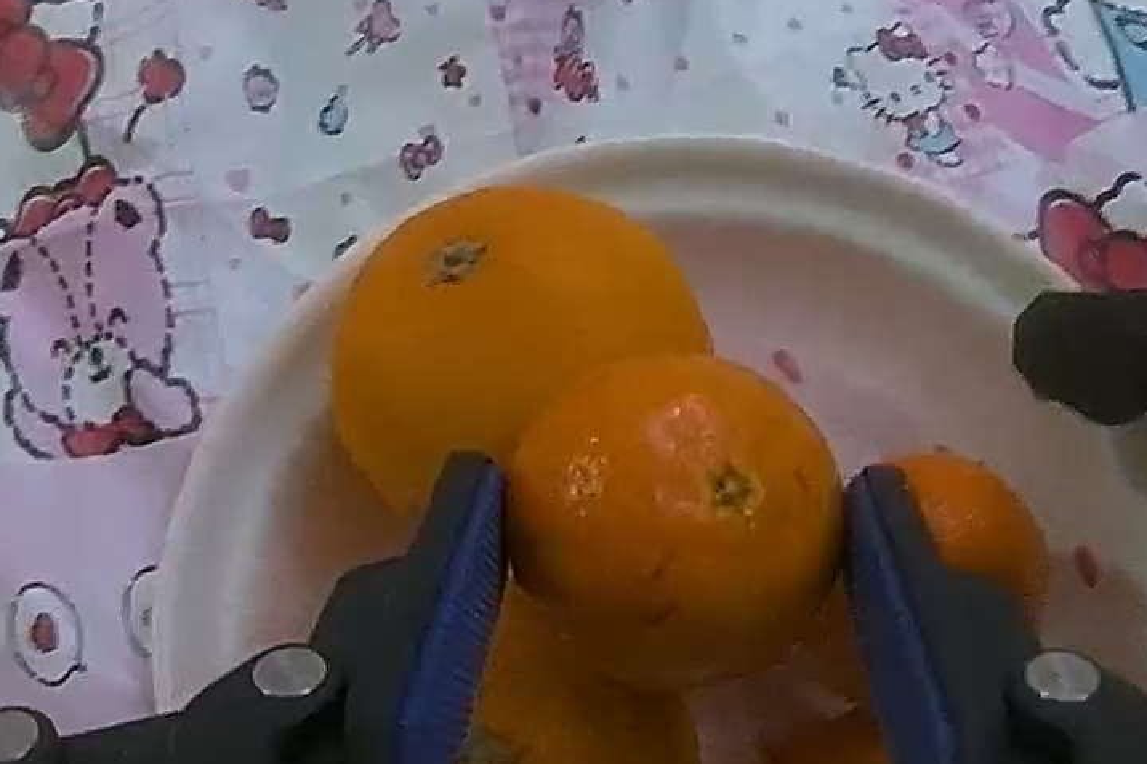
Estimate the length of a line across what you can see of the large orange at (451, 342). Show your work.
Real size ≈ 5.8 cm
Opposite edges: (330, 409), (652, 233)
Apparent size = √((652 - 330)² + (409 - 233)²) = 367 px
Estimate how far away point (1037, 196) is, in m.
0.224
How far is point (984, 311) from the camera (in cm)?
19.8
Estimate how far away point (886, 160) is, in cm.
22.4
